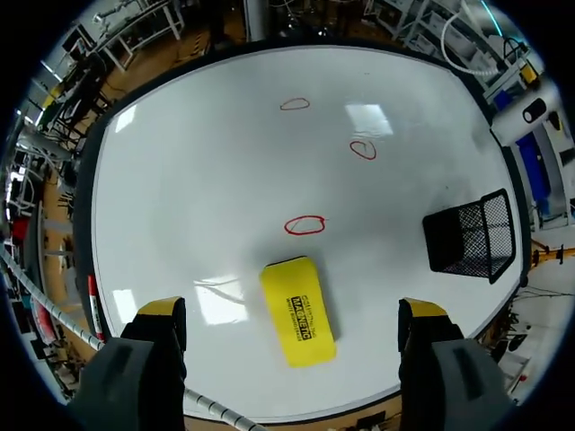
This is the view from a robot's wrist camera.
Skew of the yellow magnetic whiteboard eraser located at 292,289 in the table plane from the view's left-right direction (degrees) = 76
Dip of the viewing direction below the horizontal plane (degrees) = 80
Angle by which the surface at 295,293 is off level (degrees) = 2
